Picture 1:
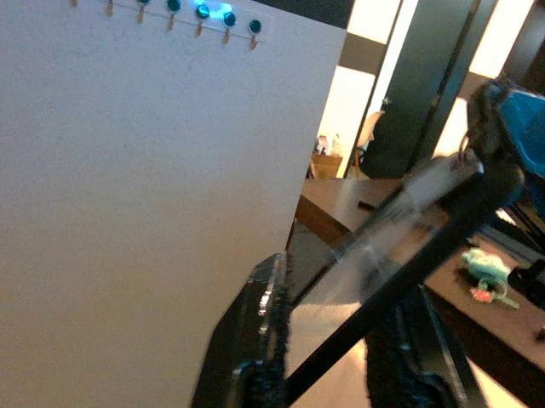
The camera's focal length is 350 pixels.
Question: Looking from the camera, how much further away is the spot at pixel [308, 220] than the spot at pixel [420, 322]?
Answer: 72.7 centimeters

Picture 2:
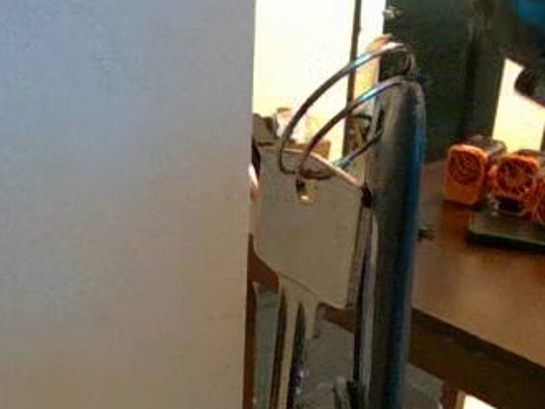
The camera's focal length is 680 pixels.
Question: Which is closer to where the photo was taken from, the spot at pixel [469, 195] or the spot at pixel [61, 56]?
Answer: the spot at pixel [61, 56]

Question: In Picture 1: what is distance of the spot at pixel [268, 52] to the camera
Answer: 57.9 centimeters

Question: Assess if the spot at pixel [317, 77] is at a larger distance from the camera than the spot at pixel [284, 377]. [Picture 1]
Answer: yes

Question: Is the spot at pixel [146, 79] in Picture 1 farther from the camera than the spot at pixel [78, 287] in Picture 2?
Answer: no

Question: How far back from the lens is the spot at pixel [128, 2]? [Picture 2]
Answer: 60.4 centimeters

